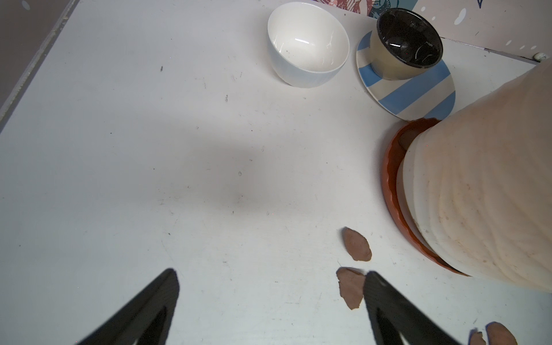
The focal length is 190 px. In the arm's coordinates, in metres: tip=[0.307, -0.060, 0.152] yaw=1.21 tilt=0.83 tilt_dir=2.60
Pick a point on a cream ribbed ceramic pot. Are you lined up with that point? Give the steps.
Cream ribbed ceramic pot: pixel (478, 163)
Spot straight below the gripper: (249, 257)
Error right in the picture ≈ 0.200 m
Error up in the picture ≈ 0.079 m
Picture right, in the arm's axes = (cos(yaw), sin(yaw)) = (cos(1.21), sin(1.21)) = (0.353, 0.936)
Picture up, in the arm's axes = (-sin(yaw), cos(yaw)) = (-0.936, 0.353)
Move = error right · picture right + error up · picture up = 0.200 · (0.353, 0.936) + 0.079 · (-0.936, 0.353) = (-0.003, 0.215) m
Target = tip + move = (0.307, -0.060) + (-0.003, 0.215) = (0.304, 0.155) m
Distance to move = √((-0.003)² + 0.215²) = 0.215 m
Lined up (within 0.02 m)? 0.215 ≥ 0.02, so no
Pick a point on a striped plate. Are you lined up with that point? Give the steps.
Striped plate: pixel (422, 96)
Spot straight below the gripper: (249, 257)
Error right in the picture ≈ 0.305 m
Error up in the picture ≈ 0.248 m
Picture right, in the arm's axes = (cos(yaw), sin(yaw)) = (cos(1.21), sin(1.21)) = (0.353, 0.936)
Picture up, in the arm's axes = (-sin(yaw), cos(yaw)) = (-0.936, 0.353)
Move = error right · picture right + error up · picture up = 0.305 · (0.353, 0.936) + 0.248 · (-0.936, 0.353) = (-0.124, 0.373) m
Target = tip + move = (0.307, -0.060) + (-0.124, 0.373) = (0.183, 0.313) m
Distance to move = √((-0.124)² + 0.373²) = 0.393 m
Lined up (within 0.02 m)? 0.393 ≥ 0.02, so no
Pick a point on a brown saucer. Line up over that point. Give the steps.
Brown saucer: pixel (395, 152)
Spot straight below the gripper: (249, 257)
Error right in the picture ≈ 0.218 m
Error up in the picture ≈ 0.134 m
Picture right, in the arm's axes = (cos(yaw), sin(yaw)) = (cos(1.21), sin(1.21)) = (0.353, 0.936)
Picture up, in the arm's axes = (-sin(yaw), cos(yaw)) = (-0.936, 0.353)
Move = error right · picture right + error up · picture up = 0.218 · (0.353, 0.936) + 0.134 · (-0.936, 0.353) = (-0.048, 0.251) m
Target = tip + move = (0.307, -0.060) + (-0.048, 0.251) = (0.259, 0.191) m
Distance to move = √((-0.048)² + 0.251²) = 0.256 m
Lined up already (within 0.02 m)? 0.256 ≥ 0.02, so no
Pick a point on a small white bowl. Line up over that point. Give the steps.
Small white bowl: pixel (307, 35)
Spot straight below the gripper: (249, 257)
Error right in the picture ≈ 0.078 m
Error up in the picture ≈ 0.301 m
Picture right, in the arm's axes = (cos(yaw), sin(yaw)) = (cos(1.21), sin(1.21)) = (0.353, 0.936)
Picture up, in the arm's axes = (-sin(yaw), cos(yaw)) = (-0.936, 0.353)
Move = error right · picture right + error up · picture up = 0.078 · (0.353, 0.936) + 0.301 · (-0.936, 0.353) = (-0.254, 0.179) m
Target = tip + move = (0.307, -0.060) + (-0.254, 0.179) = (0.053, 0.119) m
Distance to move = √((-0.254)² + 0.179²) = 0.311 m
Lined up already (within 0.02 m)? 0.311 ≥ 0.02, so no
